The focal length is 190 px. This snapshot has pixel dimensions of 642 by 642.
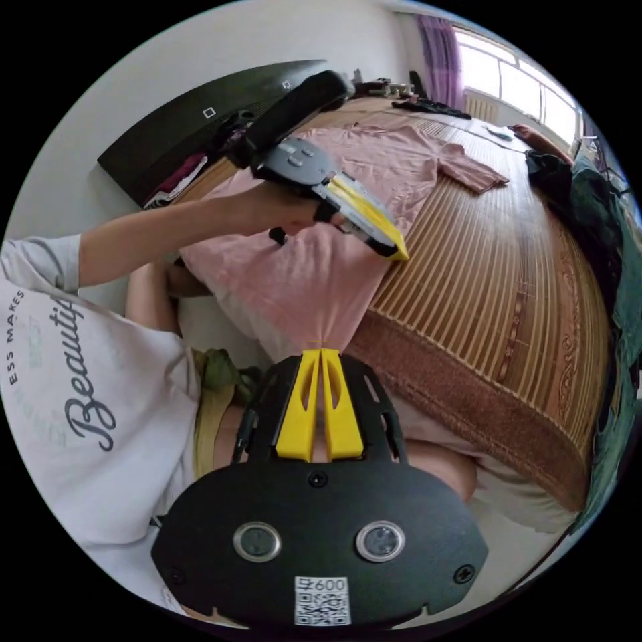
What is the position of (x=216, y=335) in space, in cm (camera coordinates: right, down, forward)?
(-78.4, 4.4, 128.6)

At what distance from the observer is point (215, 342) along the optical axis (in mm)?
1264

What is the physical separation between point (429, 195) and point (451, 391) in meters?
0.44

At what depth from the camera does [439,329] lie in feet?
0.78

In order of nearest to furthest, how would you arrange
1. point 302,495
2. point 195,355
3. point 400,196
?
point 302,495 → point 400,196 → point 195,355

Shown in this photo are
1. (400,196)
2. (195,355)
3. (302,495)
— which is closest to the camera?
(302,495)

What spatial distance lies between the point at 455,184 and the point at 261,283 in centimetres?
57.3

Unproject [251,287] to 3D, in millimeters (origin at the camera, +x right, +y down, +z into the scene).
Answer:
(-134, -80, 342)

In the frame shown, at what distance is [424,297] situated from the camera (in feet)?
0.86

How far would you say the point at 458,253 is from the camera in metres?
0.28

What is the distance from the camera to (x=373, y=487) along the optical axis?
0.133 ft

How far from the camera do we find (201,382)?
589 millimetres

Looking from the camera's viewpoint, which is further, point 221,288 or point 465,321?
point 221,288

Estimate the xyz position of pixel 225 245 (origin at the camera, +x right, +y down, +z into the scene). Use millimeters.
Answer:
(-240, -209, 409)

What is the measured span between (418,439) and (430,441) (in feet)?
0.07

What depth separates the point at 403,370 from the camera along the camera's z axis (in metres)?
0.23

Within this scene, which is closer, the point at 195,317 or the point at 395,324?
the point at 395,324

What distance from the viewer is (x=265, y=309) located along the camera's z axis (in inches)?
12.82

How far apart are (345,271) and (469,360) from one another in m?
0.24

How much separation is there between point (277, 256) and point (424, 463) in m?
0.43

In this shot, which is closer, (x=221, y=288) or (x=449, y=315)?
(x=449, y=315)

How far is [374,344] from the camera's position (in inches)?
10.04

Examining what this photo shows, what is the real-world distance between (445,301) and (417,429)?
19.2 centimetres
